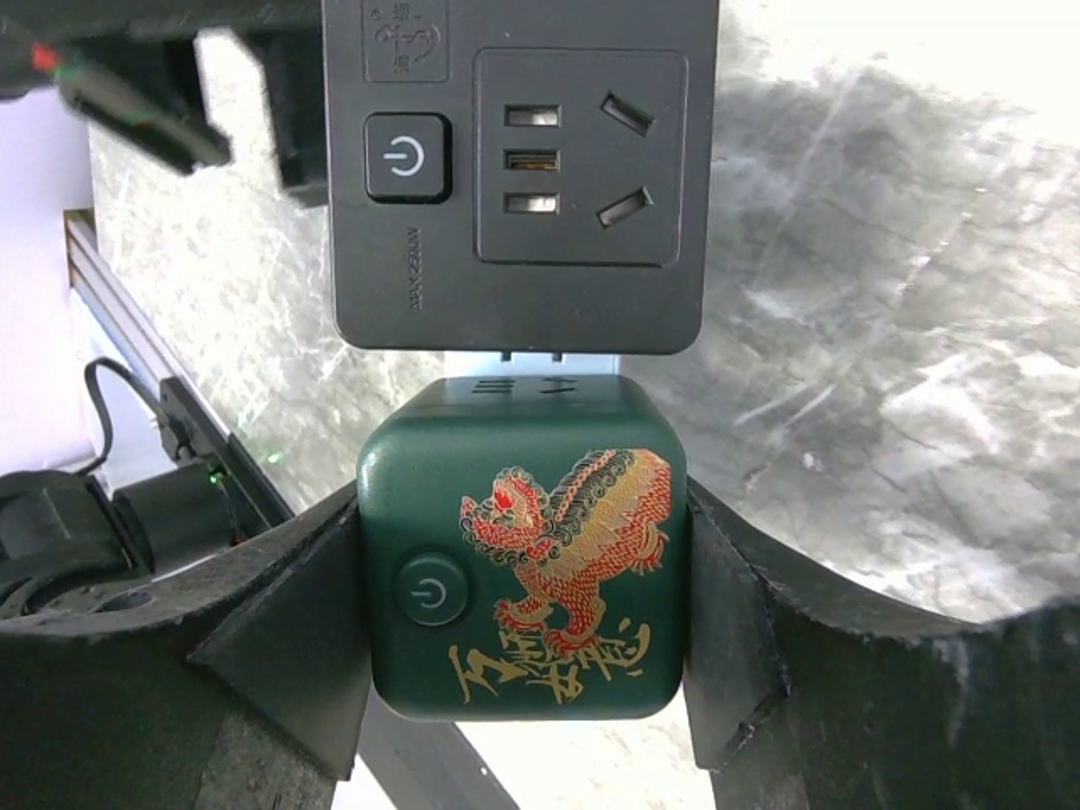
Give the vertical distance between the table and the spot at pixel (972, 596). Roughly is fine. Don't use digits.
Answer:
Zero centimetres.
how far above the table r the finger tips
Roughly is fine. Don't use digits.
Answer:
Seven centimetres.
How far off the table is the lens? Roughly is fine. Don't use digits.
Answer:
Seventeen centimetres.
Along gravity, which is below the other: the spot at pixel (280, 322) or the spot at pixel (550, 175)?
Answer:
The spot at pixel (280, 322).
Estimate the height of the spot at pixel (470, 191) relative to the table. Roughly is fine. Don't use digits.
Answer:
Ten centimetres.
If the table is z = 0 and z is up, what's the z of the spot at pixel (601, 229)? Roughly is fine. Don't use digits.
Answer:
Nine centimetres.
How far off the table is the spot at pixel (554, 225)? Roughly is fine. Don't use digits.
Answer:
Nine centimetres.
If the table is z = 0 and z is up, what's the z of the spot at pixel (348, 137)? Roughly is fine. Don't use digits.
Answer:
Eleven centimetres.
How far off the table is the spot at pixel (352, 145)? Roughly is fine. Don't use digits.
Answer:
Eleven centimetres.
